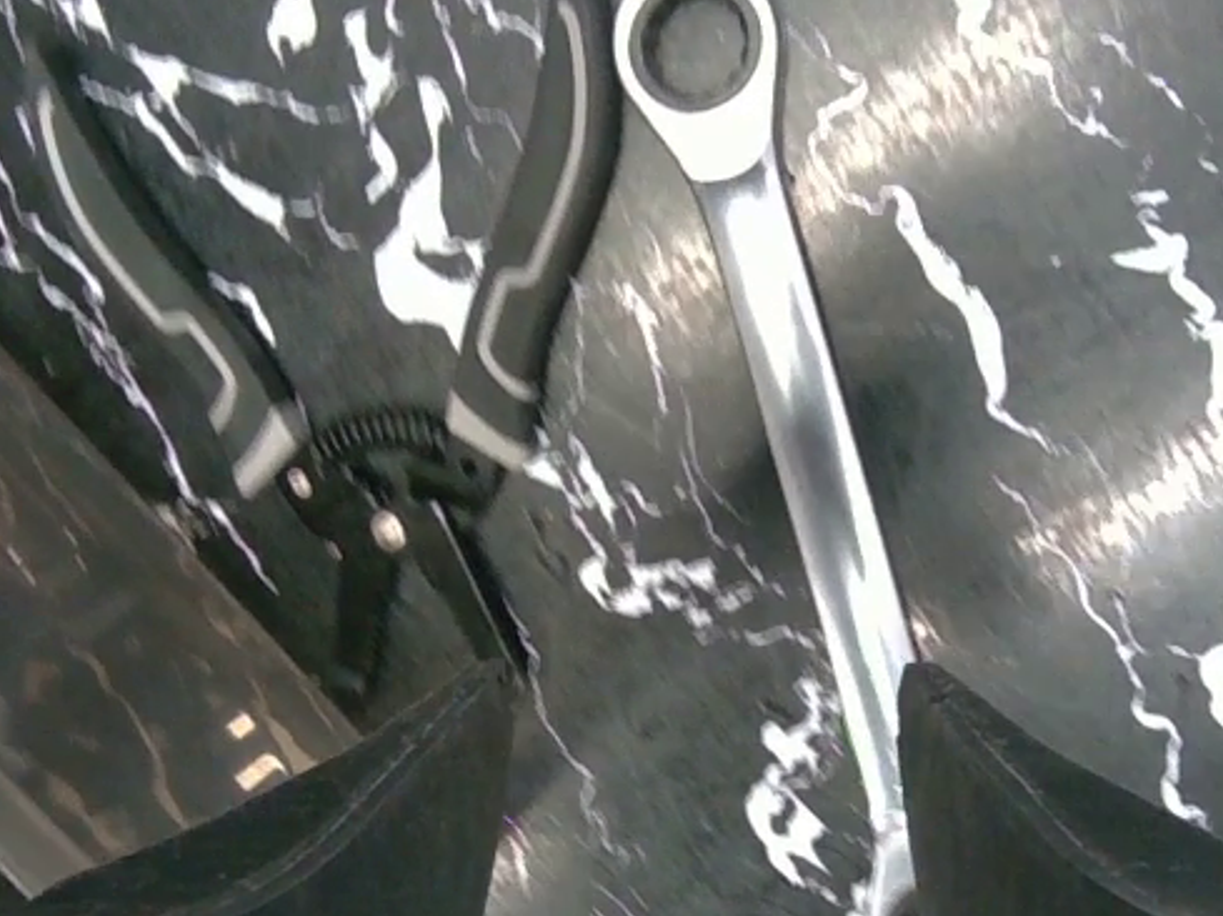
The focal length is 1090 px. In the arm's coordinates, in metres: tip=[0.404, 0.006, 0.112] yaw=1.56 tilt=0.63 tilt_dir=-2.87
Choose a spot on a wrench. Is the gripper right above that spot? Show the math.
Wrench: at (716, 128)
Spot straight below the gripper: (761, 509)
Offset right in the picture ≈ -0.008 m
Offset up in the picture ≈ 0.078 m
Picture right, in the arm's axes = (cos(yaw), sin(yaw)) = (cos(1.56), sin(1.56)) = (0.011, 1.000)
Picture up, in the arm's axes = (-sin(yaw), cos(yaw)) = (-1.000, 0.011)
Move = offset right · picture right + offset up · picture up = -0.008 · (0.011, 1.000) + 0.078 · (-1.000, 0.011) = (-0.078, -0.007) m
New position = tip + move = (0.404, 0.006) + (-0.078, -0.007) = (0.326, -0.001) m
Length of the move = √((-0.078)² + (-0.007)²) = 0.078 m
Lined up (within 0.02 m)? 0.078 ≥ 0.02, so no
